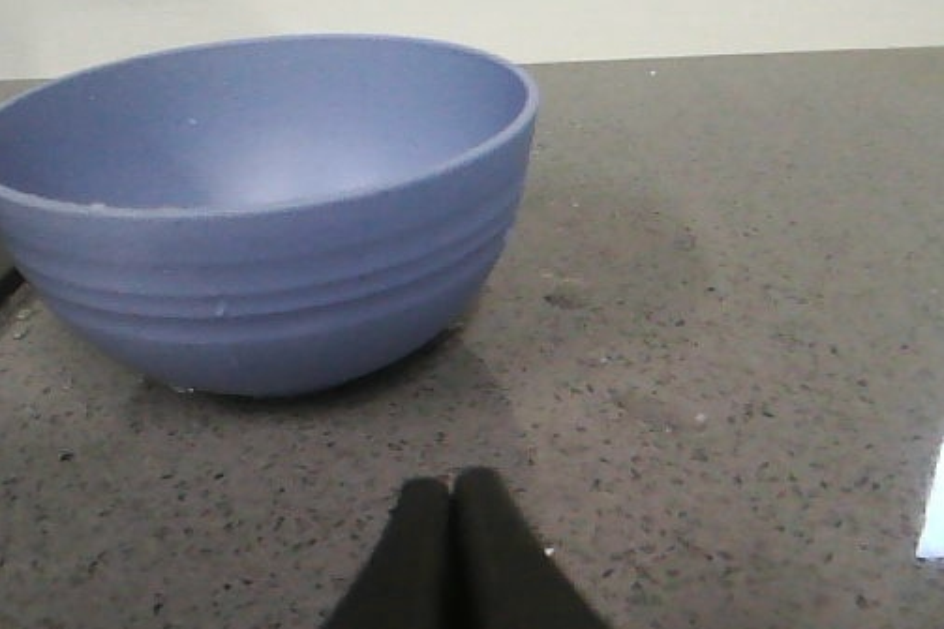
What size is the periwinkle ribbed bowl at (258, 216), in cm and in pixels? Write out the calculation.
True span ≈ 12.1 cm
Edges: (3, 237), (518, 198)
Span in pixels = sqrt((518 - 3)^2 + (237 - 198)^2) = 516 px
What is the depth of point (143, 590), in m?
0.194
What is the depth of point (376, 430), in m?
0.238
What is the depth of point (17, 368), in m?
0.273
